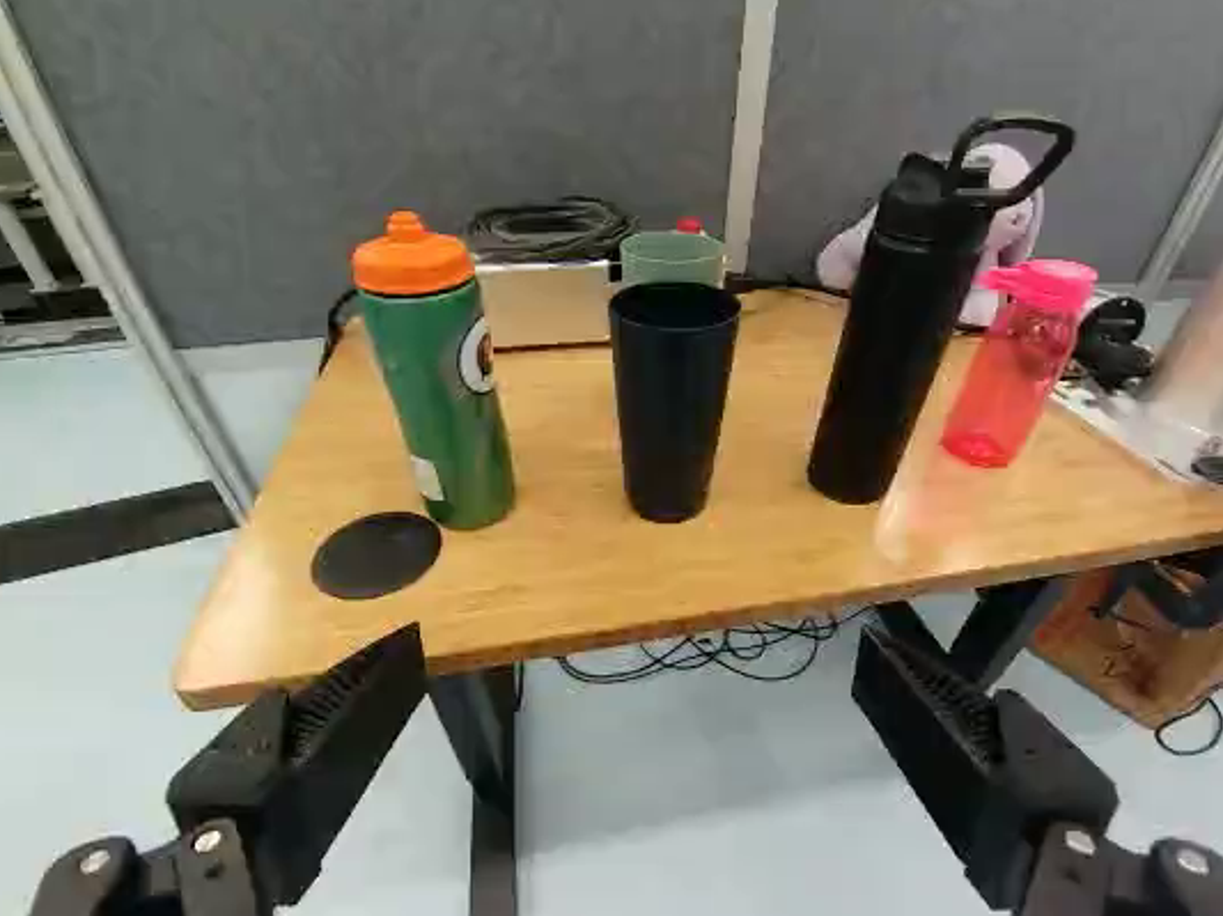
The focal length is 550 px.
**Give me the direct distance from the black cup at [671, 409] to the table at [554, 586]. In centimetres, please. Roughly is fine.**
It comes to 15 cm.

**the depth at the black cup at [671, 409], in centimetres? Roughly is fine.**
37 cm.

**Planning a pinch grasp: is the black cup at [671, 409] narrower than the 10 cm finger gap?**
yes

